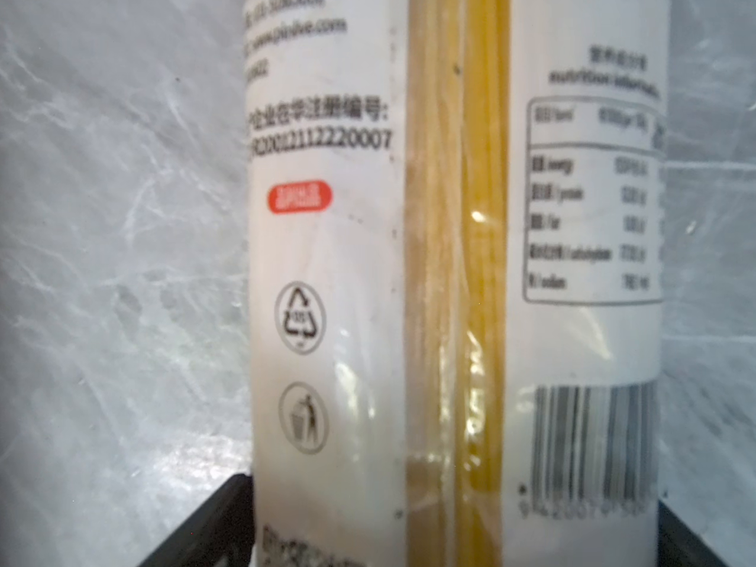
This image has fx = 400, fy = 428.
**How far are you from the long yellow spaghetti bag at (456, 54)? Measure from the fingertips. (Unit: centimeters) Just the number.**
8.9

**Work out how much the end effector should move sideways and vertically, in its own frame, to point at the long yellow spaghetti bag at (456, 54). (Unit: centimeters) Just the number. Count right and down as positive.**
[0.2, -8.8]

